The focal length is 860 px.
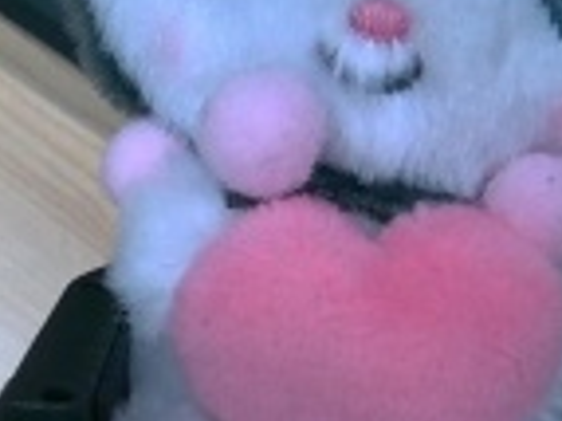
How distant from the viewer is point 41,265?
0.955 feet

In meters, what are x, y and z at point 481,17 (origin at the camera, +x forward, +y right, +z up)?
(0.059, 0.013, 0.013)

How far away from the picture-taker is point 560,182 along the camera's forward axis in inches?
2.40

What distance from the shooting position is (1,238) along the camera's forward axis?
0.963 ft

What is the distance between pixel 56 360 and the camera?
7.8 cm

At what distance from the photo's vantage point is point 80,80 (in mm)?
299

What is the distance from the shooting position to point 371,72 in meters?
0.060

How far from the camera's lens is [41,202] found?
294mm

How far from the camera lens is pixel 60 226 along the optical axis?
0.293m

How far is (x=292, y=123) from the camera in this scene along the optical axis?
0.060 metres
